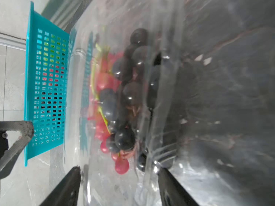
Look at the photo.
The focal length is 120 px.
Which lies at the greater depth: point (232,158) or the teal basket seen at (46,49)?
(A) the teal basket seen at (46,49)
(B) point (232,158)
A
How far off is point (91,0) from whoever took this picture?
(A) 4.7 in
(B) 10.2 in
B
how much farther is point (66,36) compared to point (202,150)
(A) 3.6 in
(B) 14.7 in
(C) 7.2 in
C
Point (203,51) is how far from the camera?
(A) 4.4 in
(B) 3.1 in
A
